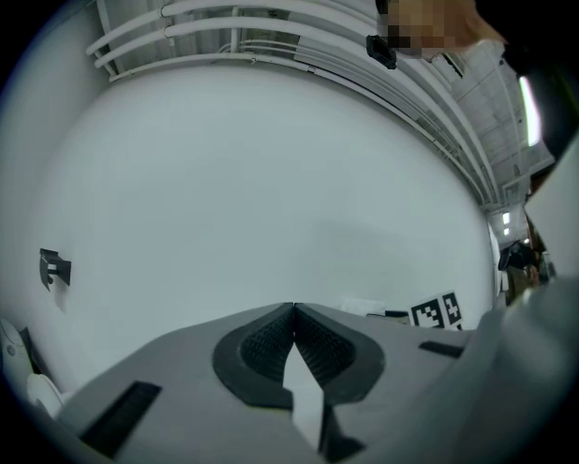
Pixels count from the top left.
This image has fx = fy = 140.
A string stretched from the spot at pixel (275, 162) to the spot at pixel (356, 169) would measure 32.3 cm.
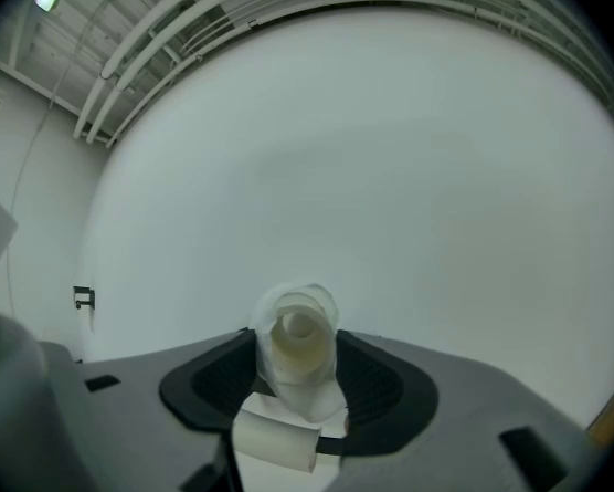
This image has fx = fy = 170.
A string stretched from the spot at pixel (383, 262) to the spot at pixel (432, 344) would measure 11.0 cm.
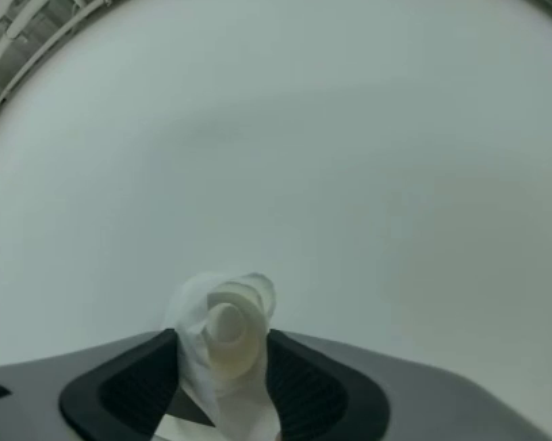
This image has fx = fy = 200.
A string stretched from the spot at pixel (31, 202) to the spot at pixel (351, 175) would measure 60.9 cm.
